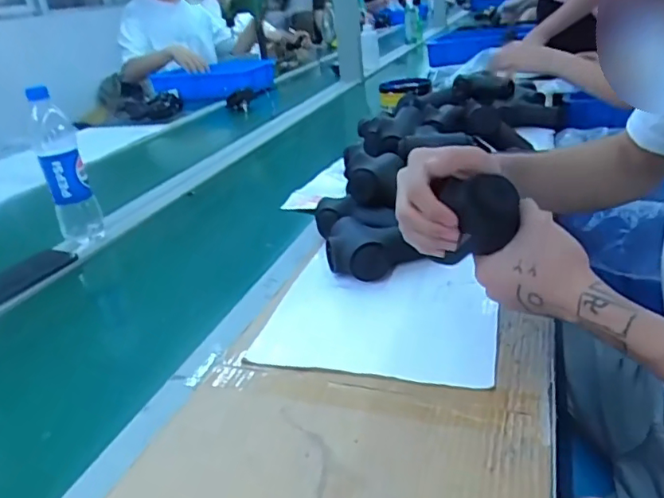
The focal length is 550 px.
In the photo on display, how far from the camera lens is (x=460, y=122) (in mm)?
919

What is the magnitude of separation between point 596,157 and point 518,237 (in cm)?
21.3

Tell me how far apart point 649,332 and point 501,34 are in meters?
2.167

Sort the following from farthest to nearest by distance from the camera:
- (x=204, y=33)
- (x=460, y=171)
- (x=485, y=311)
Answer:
(x=204, y=33) → (x=485, y=311) → (x=460, y=171)

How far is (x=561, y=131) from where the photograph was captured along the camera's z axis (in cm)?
116.1

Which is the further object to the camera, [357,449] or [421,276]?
[421,276]

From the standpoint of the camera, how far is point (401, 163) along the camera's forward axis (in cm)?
75.4

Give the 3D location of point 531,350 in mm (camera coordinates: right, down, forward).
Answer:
(181, 92, 497)

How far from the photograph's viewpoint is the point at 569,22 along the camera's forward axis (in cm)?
235.8

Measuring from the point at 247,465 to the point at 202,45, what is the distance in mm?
2299

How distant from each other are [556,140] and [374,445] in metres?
0.959

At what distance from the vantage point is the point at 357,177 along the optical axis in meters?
0.733

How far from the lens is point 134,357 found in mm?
972

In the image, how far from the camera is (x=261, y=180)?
1.771 m

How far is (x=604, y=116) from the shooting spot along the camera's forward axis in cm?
122.1

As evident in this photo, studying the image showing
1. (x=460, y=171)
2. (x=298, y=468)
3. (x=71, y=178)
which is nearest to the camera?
(x=298, y=468)

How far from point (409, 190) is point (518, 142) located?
515mm

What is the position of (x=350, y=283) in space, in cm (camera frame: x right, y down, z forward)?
(2.2, 4.0, 63.9)

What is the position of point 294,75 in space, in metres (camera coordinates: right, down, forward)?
(-0.162, -0.743, 2.343)

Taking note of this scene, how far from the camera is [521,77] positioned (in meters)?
1.156

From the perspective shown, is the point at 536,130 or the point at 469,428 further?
the point at 536,130

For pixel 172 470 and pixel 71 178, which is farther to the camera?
pixel 71 178

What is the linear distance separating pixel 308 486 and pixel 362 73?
70.55 inches
